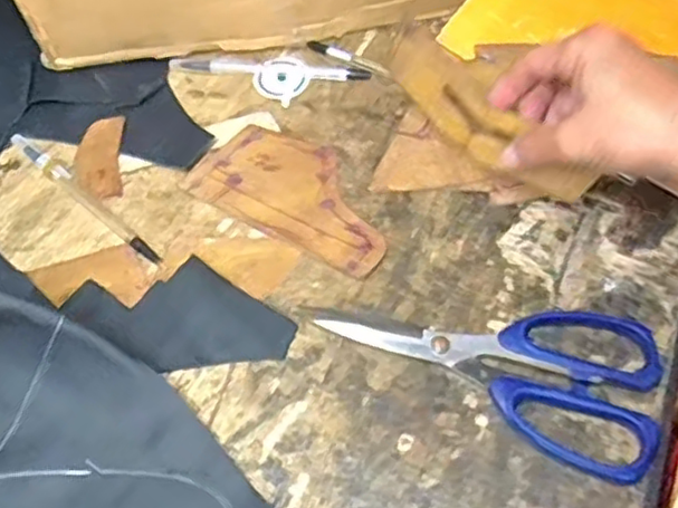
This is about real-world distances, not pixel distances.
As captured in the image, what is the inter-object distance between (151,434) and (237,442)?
4.5 cm

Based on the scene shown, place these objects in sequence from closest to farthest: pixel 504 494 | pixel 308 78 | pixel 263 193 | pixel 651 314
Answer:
pixel 504 494 < pixel 651 314 < pixel 263 193 < pixel 308 78

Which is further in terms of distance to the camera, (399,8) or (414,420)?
(399,8)

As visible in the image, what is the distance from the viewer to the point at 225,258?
0.440m

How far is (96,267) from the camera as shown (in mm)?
438

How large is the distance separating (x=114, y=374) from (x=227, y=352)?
2.50 inches

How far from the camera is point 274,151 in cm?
47.8

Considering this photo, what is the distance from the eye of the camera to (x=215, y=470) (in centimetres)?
37.6

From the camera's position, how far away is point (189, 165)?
1.563 feet

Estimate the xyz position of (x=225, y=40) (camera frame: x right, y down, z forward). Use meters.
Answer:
(-0.083, -0.156, 0.513)

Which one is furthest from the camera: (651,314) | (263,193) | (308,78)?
(308,78)

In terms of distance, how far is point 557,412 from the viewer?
0.389 meters

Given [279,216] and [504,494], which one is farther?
[279,216]

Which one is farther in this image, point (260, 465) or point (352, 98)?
point (352, 98)

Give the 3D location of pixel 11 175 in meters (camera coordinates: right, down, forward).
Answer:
(-0.223, -0.053, 0.475)

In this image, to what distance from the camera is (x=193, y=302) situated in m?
0.428

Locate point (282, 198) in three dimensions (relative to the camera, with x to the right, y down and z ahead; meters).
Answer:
(-0.037, -0.036, 0.460)

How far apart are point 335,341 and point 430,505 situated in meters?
0.096

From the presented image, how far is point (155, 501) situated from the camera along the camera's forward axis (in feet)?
1.212

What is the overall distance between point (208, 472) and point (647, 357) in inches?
9.34

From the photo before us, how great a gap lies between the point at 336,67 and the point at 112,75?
165 mm

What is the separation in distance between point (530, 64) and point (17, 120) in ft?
1.147

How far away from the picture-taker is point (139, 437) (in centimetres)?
38.1
